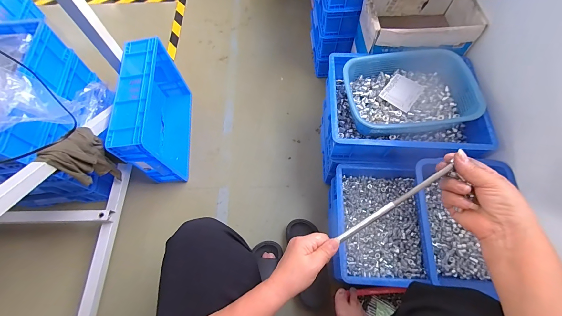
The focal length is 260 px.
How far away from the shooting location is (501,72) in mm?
637

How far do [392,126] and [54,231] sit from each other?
1098 millimetres

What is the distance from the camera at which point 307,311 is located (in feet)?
2.44

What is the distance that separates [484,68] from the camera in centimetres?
68.9

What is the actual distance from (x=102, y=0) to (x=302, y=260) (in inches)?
63.23

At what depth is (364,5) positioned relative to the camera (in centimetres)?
77.0

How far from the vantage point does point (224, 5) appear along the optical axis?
130.6 cm

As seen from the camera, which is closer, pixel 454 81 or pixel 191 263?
pixel 191 263

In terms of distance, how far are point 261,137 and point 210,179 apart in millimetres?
247

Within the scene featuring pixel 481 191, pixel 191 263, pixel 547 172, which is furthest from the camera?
pixel 547 172

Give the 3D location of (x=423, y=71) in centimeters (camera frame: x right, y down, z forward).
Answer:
(42.8, -26.0, 77.0)

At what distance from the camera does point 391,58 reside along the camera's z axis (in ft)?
2.48

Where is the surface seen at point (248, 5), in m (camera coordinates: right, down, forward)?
(-0.170, -0.793, 1.326)

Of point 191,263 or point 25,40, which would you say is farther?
point 25,40

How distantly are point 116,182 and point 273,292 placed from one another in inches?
25.42

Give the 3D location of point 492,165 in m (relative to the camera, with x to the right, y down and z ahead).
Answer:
(0.528, 0.020, 0.639)

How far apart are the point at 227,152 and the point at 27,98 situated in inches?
21.83

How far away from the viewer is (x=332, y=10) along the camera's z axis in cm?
84.9

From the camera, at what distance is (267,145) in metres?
0.98

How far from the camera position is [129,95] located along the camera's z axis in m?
0.75

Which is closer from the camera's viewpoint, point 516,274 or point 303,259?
point 516,274

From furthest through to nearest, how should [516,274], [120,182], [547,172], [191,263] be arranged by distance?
[120,182] > [547,172] > [191,263] > [516,274]

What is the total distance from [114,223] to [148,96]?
383 mm
